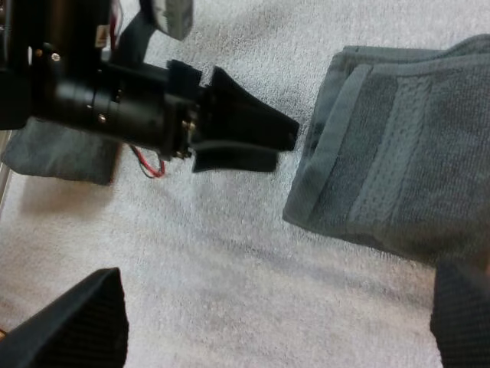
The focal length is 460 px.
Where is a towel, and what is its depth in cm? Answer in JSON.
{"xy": [398, 153], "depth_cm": 32.7}
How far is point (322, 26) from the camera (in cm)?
42.9
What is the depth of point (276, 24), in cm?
45.9
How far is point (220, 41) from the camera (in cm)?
49.2
